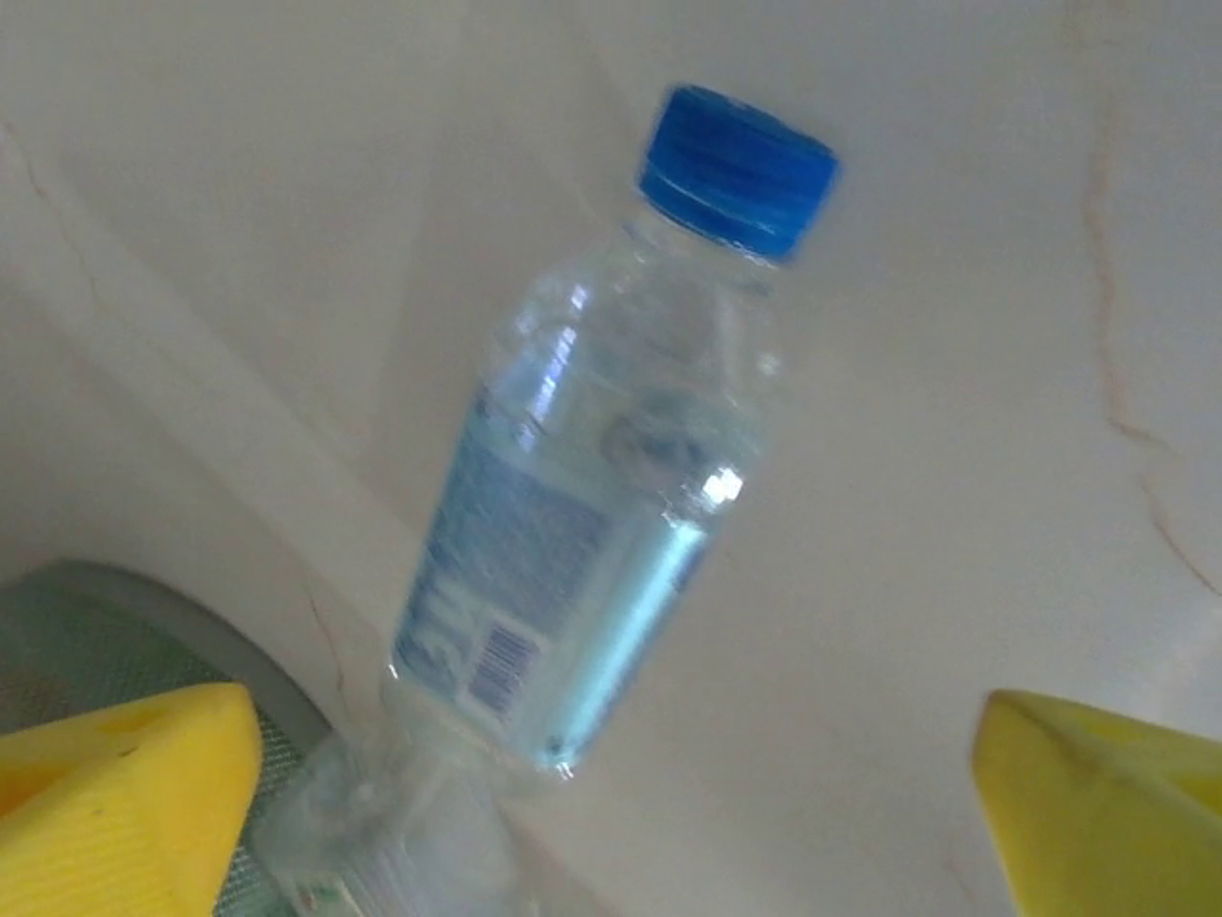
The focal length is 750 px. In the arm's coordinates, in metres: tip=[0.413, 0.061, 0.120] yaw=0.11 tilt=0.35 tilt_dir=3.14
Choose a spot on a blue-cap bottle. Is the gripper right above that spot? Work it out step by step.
Blue-cap bottle: at (592, 554)
Spot straight below the gripper: (716, 526)
Offset right in the image ≈ -0.021 m
Offset up in the image ≈ -0.006 m
Image right, in the arm's axes = (cos(yaw), sin(yaw)) = (cos(0.11), sin(0.11)) = (0.994, 0.110)
Image up, in the arm's axes = (-sin(yaw), cos(yaw)) = (-0.110, 0.994)
Move = offset right × image right + offset up × image up = -0.021 × (0.994, 0.110) + (-0.006) × (-0.110, 0.994) = (-0.020, -0.008) m
Goal = tip + move = (0.413, 0.061) + (-0.020, -0.008) = (0.393, 0.053) m
Length of the move = √((-0.020)² + (-0.008)²) = 0.022 m
Lined up (within 0.02 m)? 0.022 ≥ 0.02, so no
